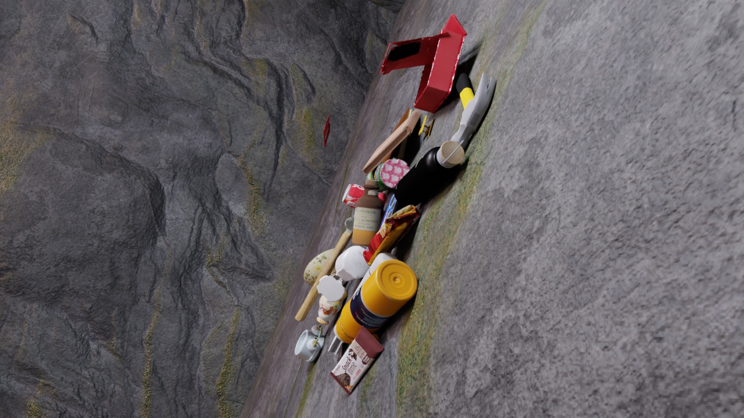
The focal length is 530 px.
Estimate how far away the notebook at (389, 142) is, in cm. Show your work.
Edge pixels: (420, 111), (365, 172)
Physical span: about 21.5 cm
Apparent span = sqrt((420 - 365)^2 + (172 - 111)^2) = 82 px
Depth = focal length * physical span / apparent span = 530 * 21.5 / 82 = 139.0 cm
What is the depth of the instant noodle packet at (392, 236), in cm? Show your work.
Edge pixels: (415, 206), (364, 259)
Physical span: about 14.5 cm
Apparent span = sqrt((415 - 364)^2 + (259 - 206)^2) = 74 px
Depth = focal length * physical span / apparent span = 530 * 14.5 / 74 = 103.9 cm
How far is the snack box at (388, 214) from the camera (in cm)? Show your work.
Edge pixels: (393, 193), (390, 249)
Physical span: about 12.6 cm
Apparent span = sqrt((393 - 390)^2 + (249 - 193)^2) = 56 px
Depth = focal length * physical span / apparent span = 530 * 12.6 / 56 = 119.2 cm
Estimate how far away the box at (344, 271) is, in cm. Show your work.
Edge pixels: (365, 248), (326, 297)
Physical span: about 15.2 cm
Apparent span = sqrt((365 - 326)^2 + (297 - 248)^2) = 63 px
Depth = focal length * physical span / apparent span = 530 * 15.2 / 63 = 127.9 cm
